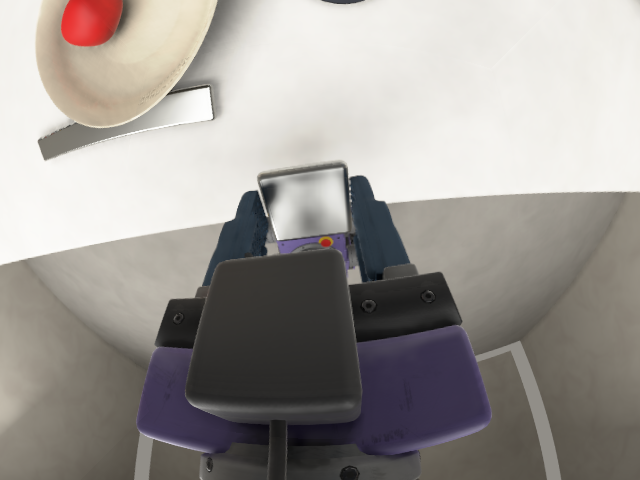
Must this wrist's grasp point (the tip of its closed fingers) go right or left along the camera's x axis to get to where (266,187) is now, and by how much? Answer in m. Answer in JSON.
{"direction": "left", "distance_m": 0.023}

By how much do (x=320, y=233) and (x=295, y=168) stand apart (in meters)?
0.050

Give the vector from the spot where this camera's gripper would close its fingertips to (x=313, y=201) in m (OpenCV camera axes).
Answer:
(0.004, 0.000, -0.002)

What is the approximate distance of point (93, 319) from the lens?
2.085 m

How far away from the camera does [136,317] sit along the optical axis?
1.957m

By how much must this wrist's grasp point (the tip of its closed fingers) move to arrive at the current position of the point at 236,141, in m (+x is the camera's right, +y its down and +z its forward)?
(-0.060, -0.056, 0.033)

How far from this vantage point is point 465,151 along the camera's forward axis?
198 mm

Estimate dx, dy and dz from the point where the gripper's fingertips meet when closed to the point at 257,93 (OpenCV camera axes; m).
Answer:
(-0.038, -0.086, 0.008)

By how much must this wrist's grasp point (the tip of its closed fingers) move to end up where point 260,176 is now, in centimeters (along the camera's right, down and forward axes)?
(-2.7, -1.3, -1.4)

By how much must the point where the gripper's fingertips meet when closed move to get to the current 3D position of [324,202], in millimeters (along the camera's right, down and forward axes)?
(11, 1, -1)

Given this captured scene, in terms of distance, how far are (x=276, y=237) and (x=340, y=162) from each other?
68 millimetres

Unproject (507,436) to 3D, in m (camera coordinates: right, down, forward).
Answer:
(2.879, 3.017, 2.270)

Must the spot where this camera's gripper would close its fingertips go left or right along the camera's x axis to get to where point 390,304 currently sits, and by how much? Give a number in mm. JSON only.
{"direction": "right", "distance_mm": 28}

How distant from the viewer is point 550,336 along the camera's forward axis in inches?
91.70

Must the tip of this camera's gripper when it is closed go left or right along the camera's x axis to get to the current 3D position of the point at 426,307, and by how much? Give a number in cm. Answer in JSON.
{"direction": "right", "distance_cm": 3.8}

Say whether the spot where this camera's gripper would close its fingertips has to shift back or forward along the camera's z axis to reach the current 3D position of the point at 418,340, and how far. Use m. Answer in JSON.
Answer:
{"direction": "back", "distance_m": 0.099}

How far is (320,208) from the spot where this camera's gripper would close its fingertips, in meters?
0.010

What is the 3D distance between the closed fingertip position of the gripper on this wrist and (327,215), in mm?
17

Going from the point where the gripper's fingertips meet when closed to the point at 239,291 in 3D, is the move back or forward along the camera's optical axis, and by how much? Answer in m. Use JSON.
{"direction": "back", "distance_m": 0.106}

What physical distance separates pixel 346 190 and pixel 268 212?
0.168ft
